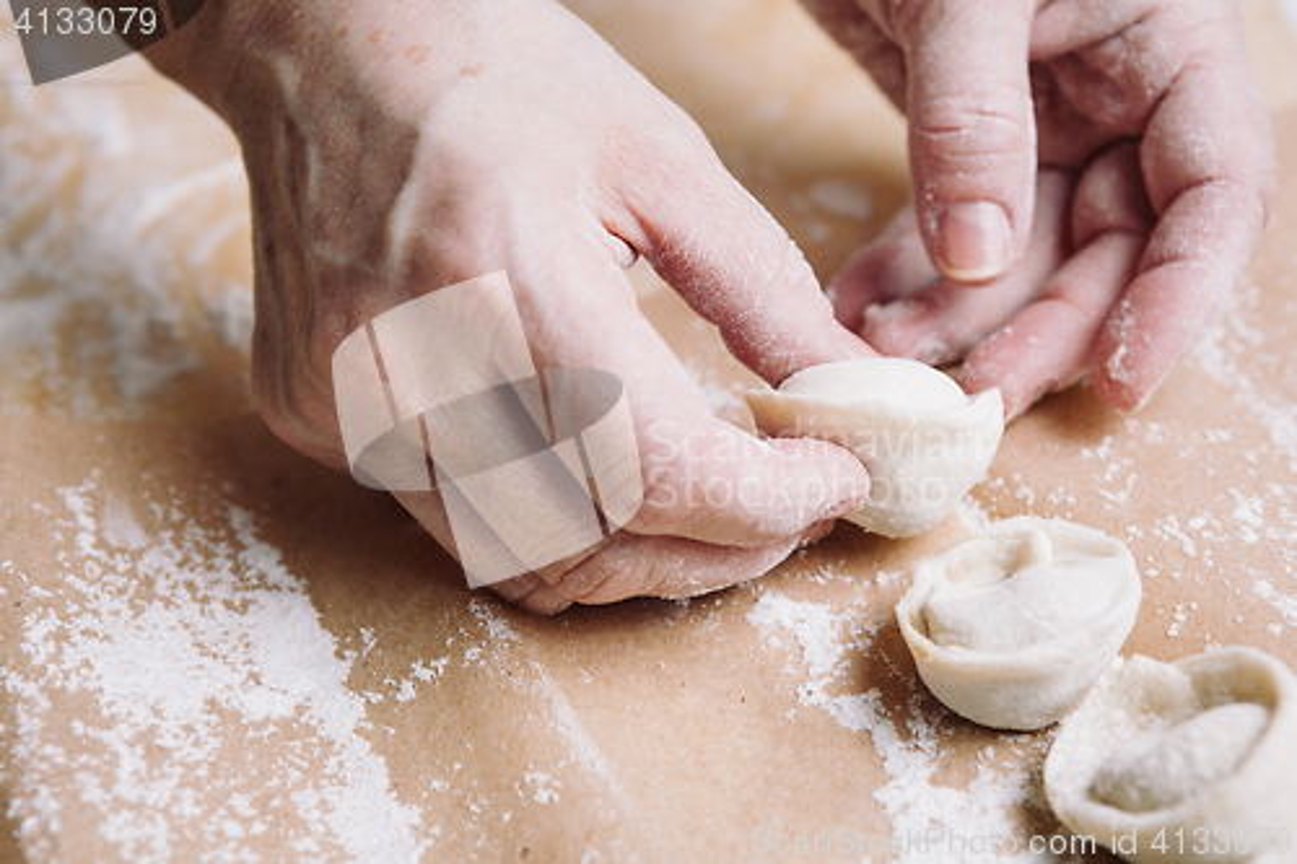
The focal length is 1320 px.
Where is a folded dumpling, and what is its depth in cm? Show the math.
Pixel: (1020, 618)
Edges: (916, 665), (1134, 566)
Span in pixels = sqrt((1134 - 916)^2 + (665 - 566)^2) = 239 px
True span ≈ 3.7 cm
Depth = focal length * true span / span in pixels = 1320 * 3.7 / 239 = 20.4 cm
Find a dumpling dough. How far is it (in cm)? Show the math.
Pixel: (893, 434)
Edges: (756, 390), (984, 470)
Span in pixels = sqrt((984 - 756)^2 + (470 - 390)^2) = 242 px
True span ≈ 4.0 cm
Depth = focal length * true span / span in pixels = 1320 * 4.0 / 242 = 21.8 cm
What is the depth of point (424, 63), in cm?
21.1
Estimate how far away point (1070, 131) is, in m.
0.300
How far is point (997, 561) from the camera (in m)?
0.220
